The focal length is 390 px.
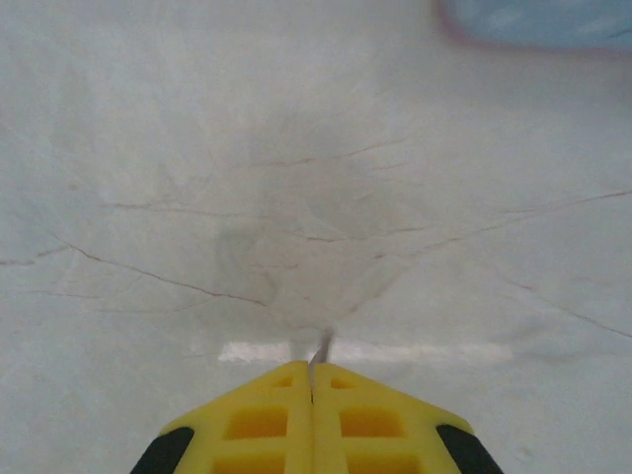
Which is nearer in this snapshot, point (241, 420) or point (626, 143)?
point (241, 420)

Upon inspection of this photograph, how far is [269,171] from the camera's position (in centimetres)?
11.2

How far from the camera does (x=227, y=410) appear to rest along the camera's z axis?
68 millimetres

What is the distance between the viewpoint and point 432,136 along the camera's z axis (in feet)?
0.36

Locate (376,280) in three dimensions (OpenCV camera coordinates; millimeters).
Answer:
(20, 13, 119)

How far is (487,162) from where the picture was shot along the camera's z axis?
0.11 meters

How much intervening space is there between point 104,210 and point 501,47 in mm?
122

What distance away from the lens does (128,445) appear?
0.424 feet

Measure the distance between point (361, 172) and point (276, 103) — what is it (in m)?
0.03

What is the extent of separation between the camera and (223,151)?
11.0 centimetres

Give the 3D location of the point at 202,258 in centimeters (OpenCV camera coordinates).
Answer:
(-3.2, 0.6, 11.6)

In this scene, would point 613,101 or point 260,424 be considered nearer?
point 260,424

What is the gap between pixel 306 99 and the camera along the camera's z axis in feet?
0.35

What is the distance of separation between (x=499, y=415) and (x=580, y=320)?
41 millimetres

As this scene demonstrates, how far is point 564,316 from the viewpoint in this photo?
0.12m

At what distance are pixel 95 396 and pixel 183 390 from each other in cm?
2.9

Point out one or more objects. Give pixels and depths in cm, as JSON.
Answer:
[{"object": "key", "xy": [321, 348], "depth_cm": 12.4}]
